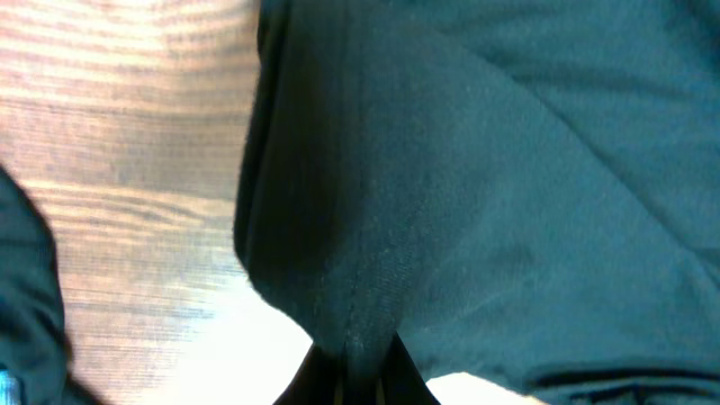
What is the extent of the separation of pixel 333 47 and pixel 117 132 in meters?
0.117

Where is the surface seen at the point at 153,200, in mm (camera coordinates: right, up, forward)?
(-112, 2, 195)

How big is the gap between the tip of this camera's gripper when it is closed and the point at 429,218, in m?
0.129

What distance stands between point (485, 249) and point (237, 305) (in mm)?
155

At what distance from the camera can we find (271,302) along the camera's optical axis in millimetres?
218

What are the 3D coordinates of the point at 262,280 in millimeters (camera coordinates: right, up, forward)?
(-58, -45, 214)

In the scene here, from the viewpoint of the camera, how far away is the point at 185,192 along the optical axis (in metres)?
0.195

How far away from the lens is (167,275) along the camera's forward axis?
0.687ft

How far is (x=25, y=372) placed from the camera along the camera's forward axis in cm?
20.3

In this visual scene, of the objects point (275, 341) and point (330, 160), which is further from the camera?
point (275, 341)

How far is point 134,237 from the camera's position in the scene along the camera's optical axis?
200mm

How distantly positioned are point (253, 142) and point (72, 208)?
0.336 feet

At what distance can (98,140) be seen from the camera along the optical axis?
18.2 centimetres

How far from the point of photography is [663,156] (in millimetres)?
224

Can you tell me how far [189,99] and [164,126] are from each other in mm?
19

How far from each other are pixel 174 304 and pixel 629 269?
0.293 meters

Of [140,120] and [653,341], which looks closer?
[140,120]

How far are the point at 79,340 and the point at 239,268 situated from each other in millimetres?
107

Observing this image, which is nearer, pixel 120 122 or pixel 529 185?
pixel 120 122

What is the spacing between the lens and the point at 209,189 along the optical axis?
7.74 inches

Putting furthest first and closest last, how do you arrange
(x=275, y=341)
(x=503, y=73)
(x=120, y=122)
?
(x=275, y=341) → (x=503, y=73) → (x=120, y=122)

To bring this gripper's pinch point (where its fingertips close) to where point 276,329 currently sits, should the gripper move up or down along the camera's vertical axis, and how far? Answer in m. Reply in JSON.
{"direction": "down", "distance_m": 0.045}

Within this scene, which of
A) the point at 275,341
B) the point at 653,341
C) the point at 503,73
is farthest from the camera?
the point at 653,341

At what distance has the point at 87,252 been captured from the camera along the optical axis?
0.200 m

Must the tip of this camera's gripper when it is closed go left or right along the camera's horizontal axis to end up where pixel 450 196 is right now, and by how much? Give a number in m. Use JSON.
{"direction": "right", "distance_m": 0.053}

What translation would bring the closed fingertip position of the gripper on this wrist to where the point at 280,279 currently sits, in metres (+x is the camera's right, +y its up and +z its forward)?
(-0.046, -0.010, 0.117)

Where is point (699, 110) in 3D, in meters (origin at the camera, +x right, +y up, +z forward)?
(0.198, 0.055, 0.212)
